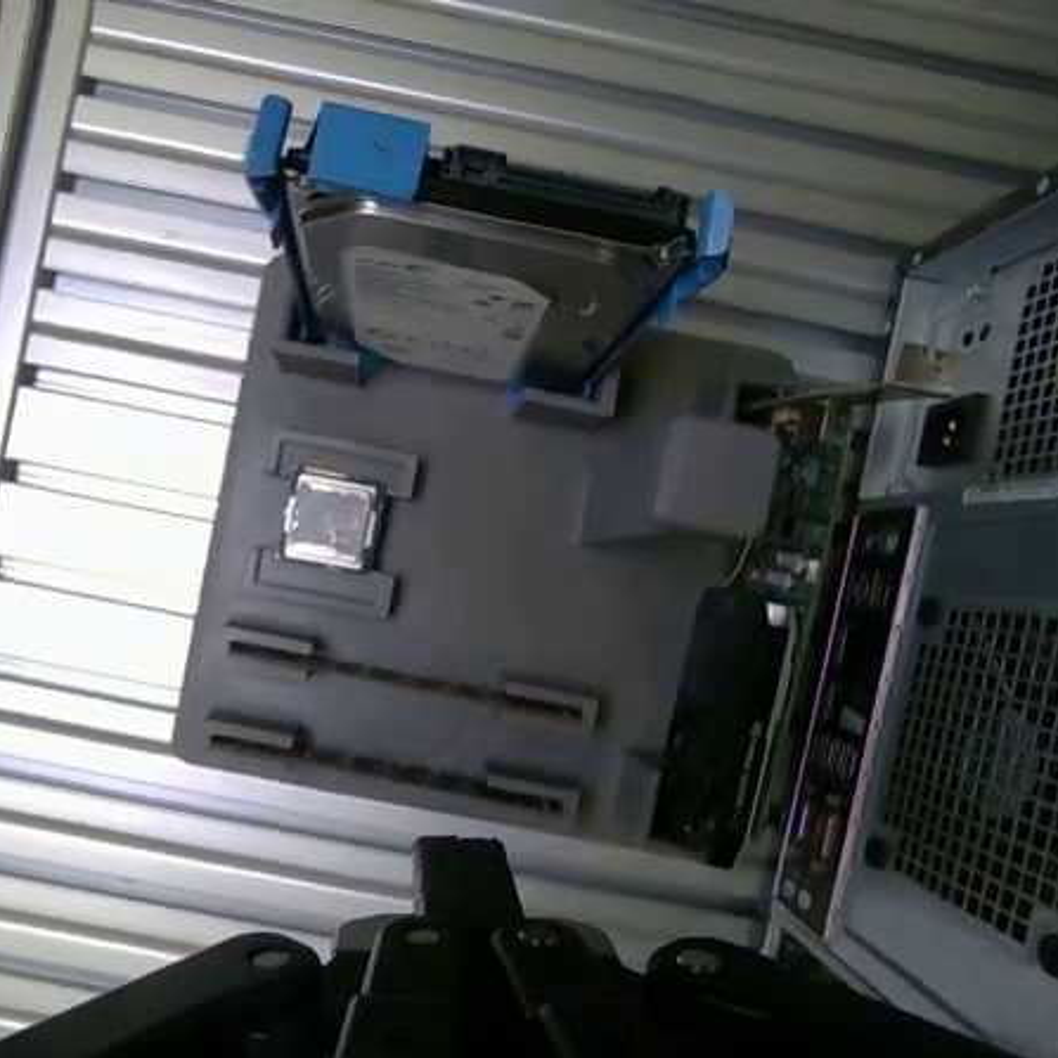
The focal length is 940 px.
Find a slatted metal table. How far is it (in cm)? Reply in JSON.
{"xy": [110, 500], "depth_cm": 37.7}
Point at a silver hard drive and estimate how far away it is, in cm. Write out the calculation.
Location: (443, 299)
Edges: (306, 273), (635, 315)
Size in the image = sqrt((635 - 306)**2 + (315 - 273)**2) = 332 px
Physical size ~ 9.7 cm
Distance = focal length * physical size / size in the image = 940 * 9.7 / 332 = 27.5 cm
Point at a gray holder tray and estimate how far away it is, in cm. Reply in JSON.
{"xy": [462, 571], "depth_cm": 36.9}
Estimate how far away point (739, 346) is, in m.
0.373
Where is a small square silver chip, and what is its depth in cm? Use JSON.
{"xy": [332, 519], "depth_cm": 35.8}
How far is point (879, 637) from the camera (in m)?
0.333
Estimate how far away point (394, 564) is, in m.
0.369
